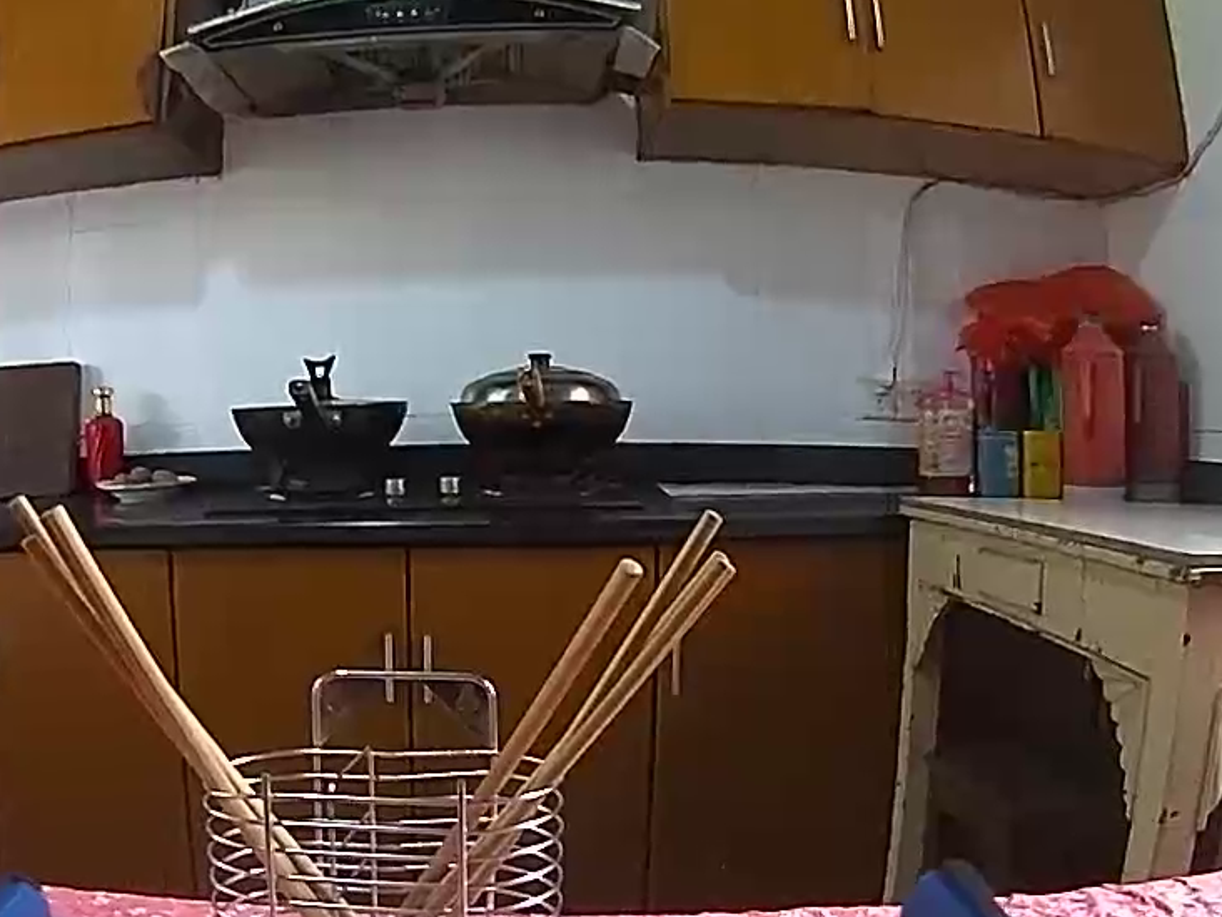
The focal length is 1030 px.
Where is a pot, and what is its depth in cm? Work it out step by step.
Position in the image: (545, 421)
Endpoints: (485, 457), (591, 373)
Span in the image = sqrt((591 - 485)**2 + (457 - 373)**2) = 135 px
Actual span ~ 22.8 cm
Distance from the camera = focal length * actual span / span in the image = 1030 * 22.8 / 135 = 174.0 cm
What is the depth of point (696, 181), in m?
1.950
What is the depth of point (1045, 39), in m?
1.531
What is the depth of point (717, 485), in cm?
201.8
